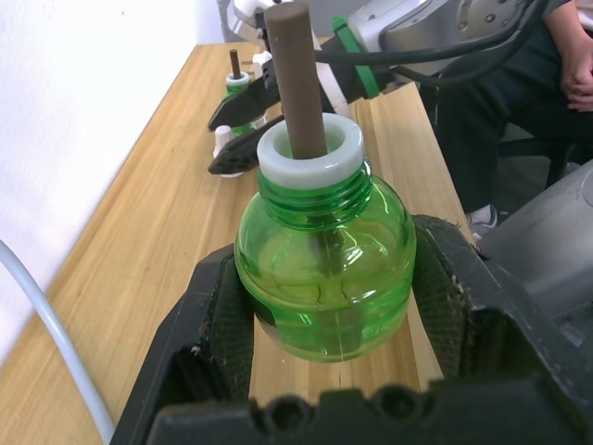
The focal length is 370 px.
Q: Does the green bottle @ [324, 279] fit in 0.098 m of space side to side? Yes or no?
A: yes
